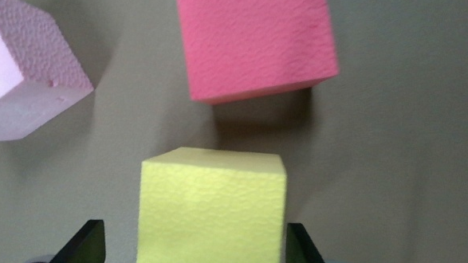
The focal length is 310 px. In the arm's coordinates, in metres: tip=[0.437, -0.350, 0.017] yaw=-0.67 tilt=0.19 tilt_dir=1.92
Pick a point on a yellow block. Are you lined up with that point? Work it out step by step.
Yellow block: pixel (211, 225)
Where the gripper would land: (195, 238)
Error right in the image ≈ 0.015 m
Error up in the image ≈ 0.020 m
Image right, in the arm's axes = (cos(yaw), sin(yaw)) = (cos(-0.67), sin(-0.67)) = (0.784, -0.621)
Image up, in the arm's axes = (-sin(yaw), cos(yaw)) = (0.621, 0.784)
Move = error right × image right + error up × image up = 0.015 × (0.784, -0.621) + 0.020 × (0.621, 0.784) = (0.024, 0.006) m
Goal = tip + move = (0.437, -0.350) + (0.024, 0.006) = (0.461, -0.344) m
Distance to move = √(0.024² + 0.006²) = 0.025 m
Lined up (within 0.02 m)? 0.025 ≥ 0.02, so no
